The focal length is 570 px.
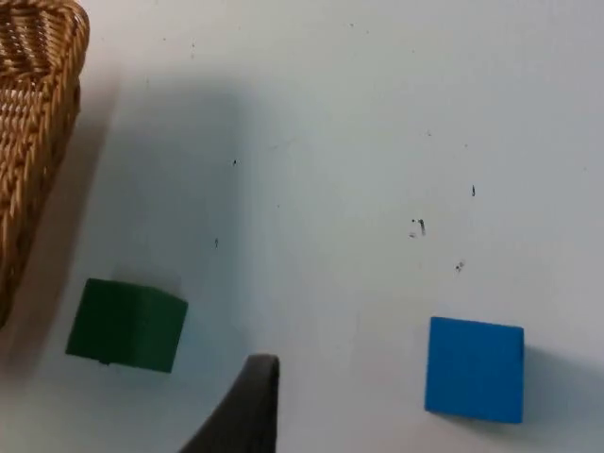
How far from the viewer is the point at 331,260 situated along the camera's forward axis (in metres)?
0.391

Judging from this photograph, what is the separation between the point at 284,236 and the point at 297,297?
0.046 meters

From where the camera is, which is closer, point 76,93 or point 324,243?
point 324,243

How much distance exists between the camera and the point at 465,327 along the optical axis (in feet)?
1.019

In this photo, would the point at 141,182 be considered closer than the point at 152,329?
No

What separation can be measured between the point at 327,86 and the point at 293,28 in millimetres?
62

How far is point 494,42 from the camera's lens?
1.363 feet

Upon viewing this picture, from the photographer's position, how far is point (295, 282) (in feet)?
1.287

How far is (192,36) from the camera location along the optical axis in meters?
0.479

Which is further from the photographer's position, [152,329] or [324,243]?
[324,243]

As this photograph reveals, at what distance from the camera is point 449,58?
41.9 centimetres

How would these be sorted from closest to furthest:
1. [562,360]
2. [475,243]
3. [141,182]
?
1. [562,360]
2. [475,243]
3. [141,182]

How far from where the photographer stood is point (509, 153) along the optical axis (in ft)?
1.270

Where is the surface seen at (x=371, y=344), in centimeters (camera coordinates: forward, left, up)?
(36.8, -4.5, -6.5)

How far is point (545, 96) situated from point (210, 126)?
9.50 inches

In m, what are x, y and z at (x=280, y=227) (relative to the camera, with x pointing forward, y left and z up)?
(0.407, 0.014, 0.011)

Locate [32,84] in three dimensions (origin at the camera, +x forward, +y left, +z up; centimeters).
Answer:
(48.0, 22.2, 13.1)

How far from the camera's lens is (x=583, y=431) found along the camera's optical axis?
32.7 centimetres

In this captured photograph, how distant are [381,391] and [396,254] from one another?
89mm

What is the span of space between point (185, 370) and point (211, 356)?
20mm

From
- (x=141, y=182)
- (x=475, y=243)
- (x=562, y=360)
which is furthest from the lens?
(x=141, y=182)

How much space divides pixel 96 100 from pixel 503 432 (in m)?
0.393

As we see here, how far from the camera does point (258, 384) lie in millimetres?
99
